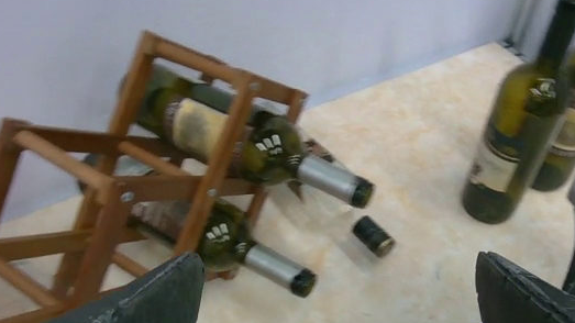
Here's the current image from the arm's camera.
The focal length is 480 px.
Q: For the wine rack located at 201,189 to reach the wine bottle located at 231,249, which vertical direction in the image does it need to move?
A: down
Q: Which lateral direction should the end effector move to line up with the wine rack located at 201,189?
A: left
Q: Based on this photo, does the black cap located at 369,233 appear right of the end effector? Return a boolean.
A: true
